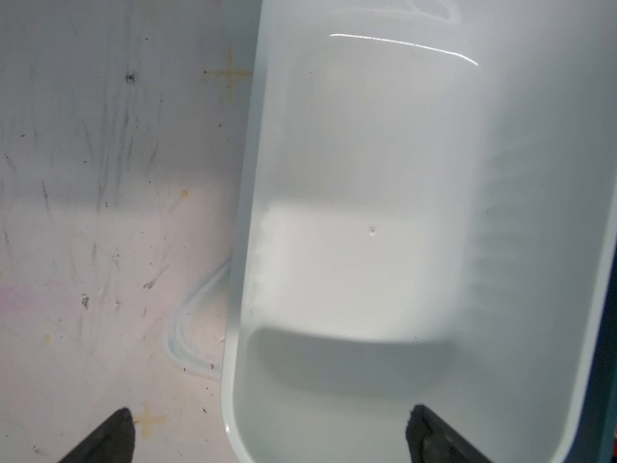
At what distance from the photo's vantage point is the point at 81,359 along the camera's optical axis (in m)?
0.16

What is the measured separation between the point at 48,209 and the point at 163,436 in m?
0.16

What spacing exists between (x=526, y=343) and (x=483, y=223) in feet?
0.23

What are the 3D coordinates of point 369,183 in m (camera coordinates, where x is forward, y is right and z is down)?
(0.190, 0.038, -0.027)

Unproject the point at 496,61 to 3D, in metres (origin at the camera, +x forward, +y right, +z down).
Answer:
(0.193, 0.109, -0.093)

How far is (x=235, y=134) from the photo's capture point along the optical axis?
0.18 metres

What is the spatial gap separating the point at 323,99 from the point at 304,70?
2.1 cm

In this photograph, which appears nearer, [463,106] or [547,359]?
[547,359]

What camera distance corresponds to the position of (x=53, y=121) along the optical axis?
0.529 feet

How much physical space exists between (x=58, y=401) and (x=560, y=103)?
34.6 centimetres

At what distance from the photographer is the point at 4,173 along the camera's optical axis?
155 mm

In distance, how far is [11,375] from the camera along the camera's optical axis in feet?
0.50

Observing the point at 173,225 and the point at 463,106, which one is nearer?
the point at 173,225

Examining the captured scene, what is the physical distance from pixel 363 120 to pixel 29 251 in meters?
0.23

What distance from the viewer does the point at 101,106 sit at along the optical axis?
166 millimetres

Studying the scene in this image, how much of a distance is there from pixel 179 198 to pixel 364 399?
17.6cm

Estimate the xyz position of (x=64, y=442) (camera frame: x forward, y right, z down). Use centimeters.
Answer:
(15.8, -16.5, 13.3)

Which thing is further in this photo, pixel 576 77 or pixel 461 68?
pixel 461 68

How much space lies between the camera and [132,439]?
0.261 ft

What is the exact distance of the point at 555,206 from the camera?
17.7 centimetres

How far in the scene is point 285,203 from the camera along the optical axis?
18.3cm
